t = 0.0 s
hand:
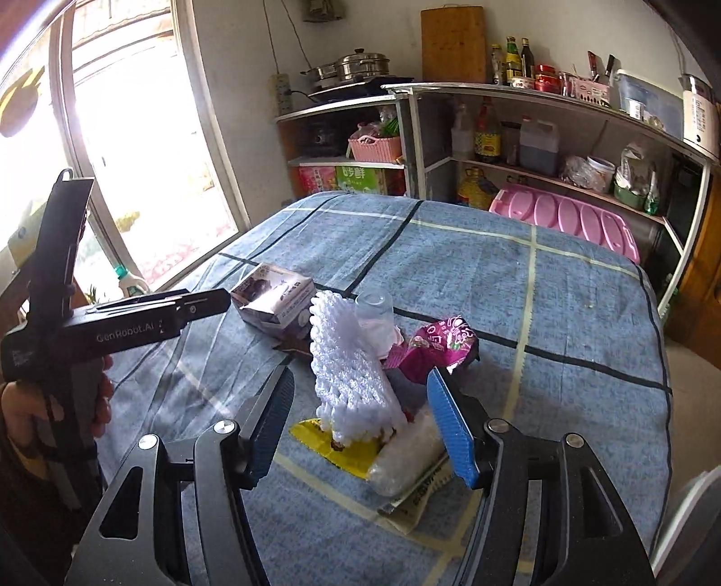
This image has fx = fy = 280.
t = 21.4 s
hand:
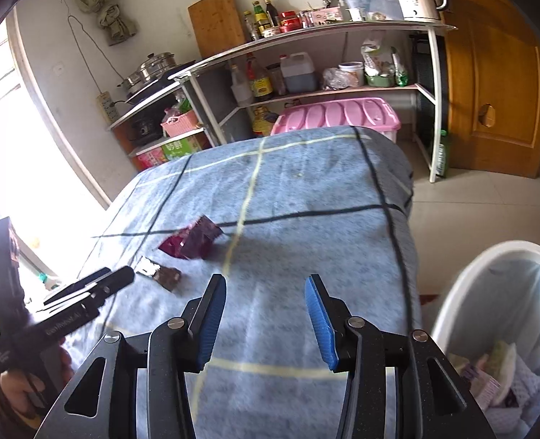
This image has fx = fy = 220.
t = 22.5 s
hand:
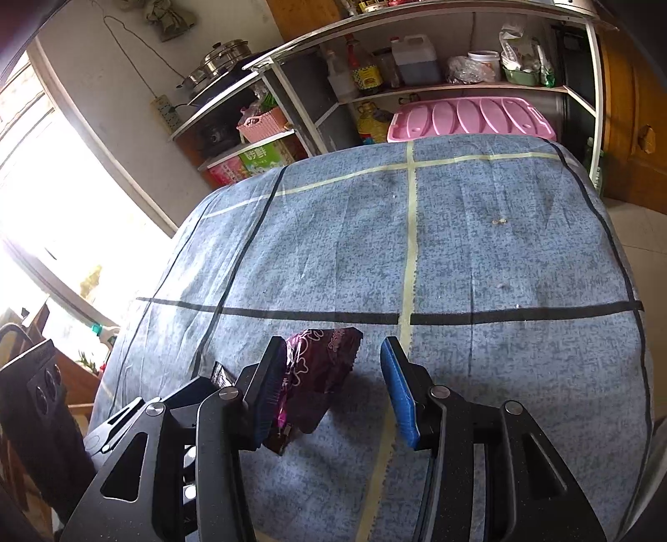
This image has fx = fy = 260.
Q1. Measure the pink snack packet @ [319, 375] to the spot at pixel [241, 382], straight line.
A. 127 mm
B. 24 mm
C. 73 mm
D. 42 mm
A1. D

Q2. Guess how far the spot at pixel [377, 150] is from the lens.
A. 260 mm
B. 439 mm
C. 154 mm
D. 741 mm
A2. A

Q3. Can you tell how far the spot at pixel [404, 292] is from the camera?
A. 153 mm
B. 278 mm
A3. A

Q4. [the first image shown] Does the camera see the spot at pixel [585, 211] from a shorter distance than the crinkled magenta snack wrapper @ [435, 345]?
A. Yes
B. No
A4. B

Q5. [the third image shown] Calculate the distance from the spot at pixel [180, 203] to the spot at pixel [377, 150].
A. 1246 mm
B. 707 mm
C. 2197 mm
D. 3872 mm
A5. A

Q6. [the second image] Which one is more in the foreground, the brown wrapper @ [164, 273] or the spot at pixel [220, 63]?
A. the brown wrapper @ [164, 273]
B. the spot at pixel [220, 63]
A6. A

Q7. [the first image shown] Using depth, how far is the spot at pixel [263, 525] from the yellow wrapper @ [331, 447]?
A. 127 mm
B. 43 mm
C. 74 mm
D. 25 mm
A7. C

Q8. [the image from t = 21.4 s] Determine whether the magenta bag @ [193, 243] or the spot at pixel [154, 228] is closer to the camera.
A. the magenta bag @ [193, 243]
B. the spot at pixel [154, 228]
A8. A

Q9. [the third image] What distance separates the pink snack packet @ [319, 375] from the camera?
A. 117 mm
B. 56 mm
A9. A

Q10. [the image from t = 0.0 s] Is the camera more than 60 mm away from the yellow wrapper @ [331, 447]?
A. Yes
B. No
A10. A

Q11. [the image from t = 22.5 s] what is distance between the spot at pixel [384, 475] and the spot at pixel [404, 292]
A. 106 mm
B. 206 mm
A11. A

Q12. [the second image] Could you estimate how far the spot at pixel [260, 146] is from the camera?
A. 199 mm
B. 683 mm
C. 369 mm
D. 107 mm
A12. C

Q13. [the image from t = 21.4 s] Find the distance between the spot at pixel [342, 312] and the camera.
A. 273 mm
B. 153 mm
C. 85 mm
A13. C

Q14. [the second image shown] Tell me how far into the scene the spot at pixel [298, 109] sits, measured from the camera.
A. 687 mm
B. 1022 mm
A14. B

